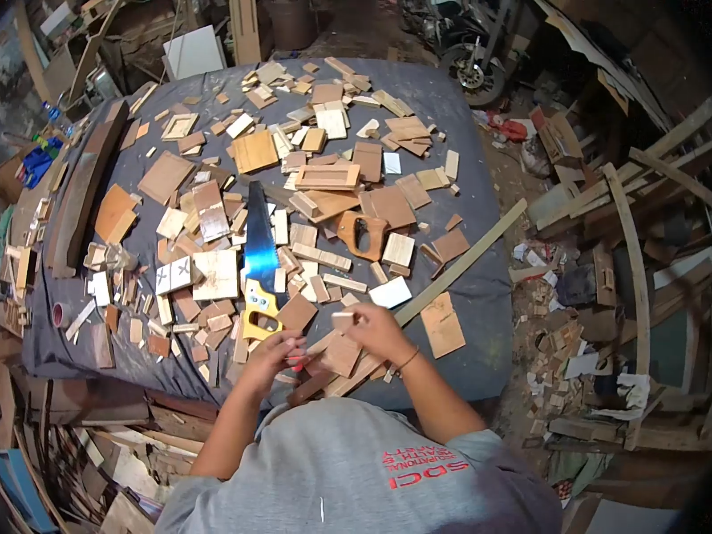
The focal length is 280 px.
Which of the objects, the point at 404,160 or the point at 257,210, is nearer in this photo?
the point at 257,210

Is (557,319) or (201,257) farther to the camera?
(557,319)

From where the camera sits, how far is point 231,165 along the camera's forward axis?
687 millimetres

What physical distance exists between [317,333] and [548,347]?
5.461ft

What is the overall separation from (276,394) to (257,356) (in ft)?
0.681

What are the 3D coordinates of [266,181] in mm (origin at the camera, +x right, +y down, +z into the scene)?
(-239, -231, 686)

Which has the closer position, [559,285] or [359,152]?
[359,152]

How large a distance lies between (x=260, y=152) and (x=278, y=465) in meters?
0.721

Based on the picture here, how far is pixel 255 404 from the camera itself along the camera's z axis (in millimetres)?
378

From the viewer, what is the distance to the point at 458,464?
0.210 metres

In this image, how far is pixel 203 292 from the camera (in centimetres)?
56.6

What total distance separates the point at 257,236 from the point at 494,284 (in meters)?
0.624

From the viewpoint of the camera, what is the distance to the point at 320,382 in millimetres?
557

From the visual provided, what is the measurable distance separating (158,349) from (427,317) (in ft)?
2.251

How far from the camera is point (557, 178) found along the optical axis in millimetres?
1543

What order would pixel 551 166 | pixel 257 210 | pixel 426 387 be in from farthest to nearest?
pixel 551 166 > pixel 257 210 > pixel 426 387

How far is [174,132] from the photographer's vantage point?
705mm

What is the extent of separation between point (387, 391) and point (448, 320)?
0.225 m

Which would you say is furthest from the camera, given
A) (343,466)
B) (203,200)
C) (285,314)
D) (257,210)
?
(203,200)

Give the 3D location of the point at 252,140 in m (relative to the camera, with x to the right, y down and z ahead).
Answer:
(-0.287, -0.362, 0.681)

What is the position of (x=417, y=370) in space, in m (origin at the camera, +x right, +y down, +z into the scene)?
(0.102, 0.167, 0.415)

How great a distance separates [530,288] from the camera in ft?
4.906

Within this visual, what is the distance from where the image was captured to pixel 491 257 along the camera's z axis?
2.260 ft
